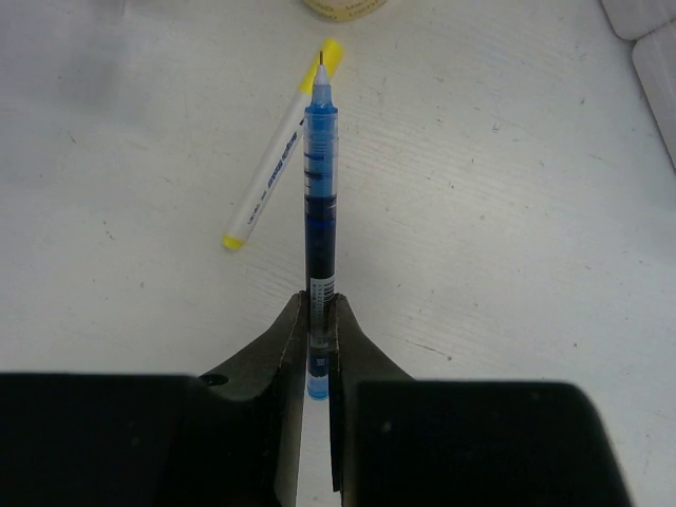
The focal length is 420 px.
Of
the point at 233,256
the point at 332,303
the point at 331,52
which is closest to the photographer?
the point at 332,303

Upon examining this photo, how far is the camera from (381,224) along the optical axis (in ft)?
0.763

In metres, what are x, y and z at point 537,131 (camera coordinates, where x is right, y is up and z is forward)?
(0.108, 0.070, 0.223)

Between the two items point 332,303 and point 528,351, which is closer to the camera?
point 332,303

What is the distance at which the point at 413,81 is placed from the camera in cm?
22.2

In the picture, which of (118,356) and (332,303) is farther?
(118,356)

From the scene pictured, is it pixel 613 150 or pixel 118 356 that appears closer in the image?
pixel 613 150

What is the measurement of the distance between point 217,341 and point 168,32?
0.573ft

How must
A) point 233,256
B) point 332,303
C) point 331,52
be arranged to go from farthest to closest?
point 233,256
point 331,52
point 332,303

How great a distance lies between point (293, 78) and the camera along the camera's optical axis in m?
0.223

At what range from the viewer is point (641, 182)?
0.224 metres

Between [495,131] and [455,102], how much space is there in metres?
0.027

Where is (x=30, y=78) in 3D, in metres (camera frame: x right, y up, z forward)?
(-0.172, 0.101, 0.228)

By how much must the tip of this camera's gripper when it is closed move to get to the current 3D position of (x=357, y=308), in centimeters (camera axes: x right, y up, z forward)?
(1.7, -1.2, 9.0)

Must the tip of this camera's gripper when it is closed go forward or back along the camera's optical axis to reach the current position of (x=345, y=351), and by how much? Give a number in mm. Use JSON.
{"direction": "back", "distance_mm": 56}

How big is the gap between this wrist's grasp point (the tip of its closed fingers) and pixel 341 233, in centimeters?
9.1

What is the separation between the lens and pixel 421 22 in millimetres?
217

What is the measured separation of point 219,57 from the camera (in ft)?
0.732

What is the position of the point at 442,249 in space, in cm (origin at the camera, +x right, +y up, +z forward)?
(5.8, 0.6, 23.3)

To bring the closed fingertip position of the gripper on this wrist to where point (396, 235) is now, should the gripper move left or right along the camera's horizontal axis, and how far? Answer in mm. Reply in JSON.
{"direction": "right", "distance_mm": 39}

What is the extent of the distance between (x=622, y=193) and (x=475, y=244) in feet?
0.277

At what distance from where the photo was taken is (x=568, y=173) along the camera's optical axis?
0.225 meters

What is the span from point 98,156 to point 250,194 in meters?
0.090

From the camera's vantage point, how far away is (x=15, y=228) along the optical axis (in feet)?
0.787

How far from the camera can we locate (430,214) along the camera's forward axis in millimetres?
231

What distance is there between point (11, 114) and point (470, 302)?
0.923 ft

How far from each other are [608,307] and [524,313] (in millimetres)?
48
